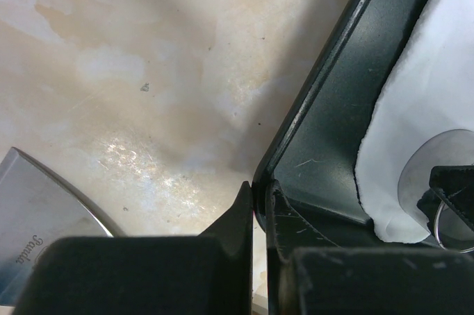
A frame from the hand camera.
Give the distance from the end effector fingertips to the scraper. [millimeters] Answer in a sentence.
Distance is 111 mm.
